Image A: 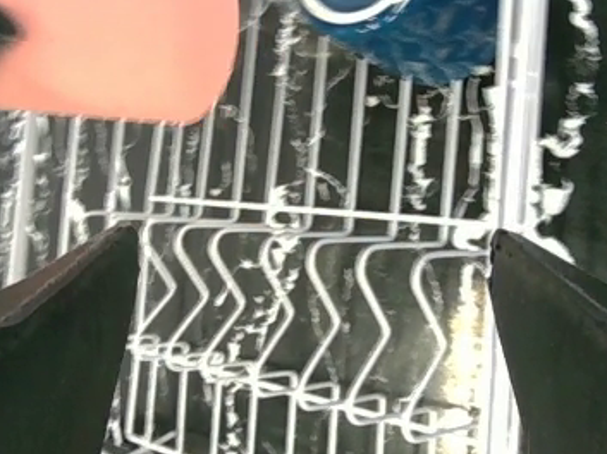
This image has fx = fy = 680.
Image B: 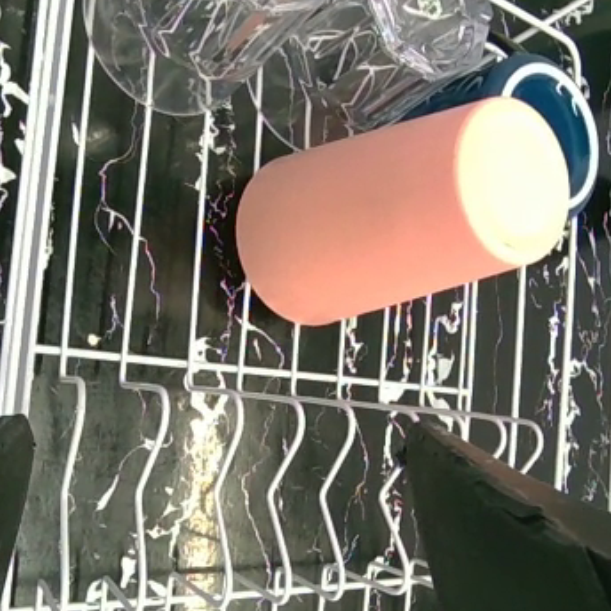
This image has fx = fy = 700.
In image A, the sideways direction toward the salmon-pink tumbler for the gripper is left.
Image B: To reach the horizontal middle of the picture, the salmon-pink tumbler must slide left.
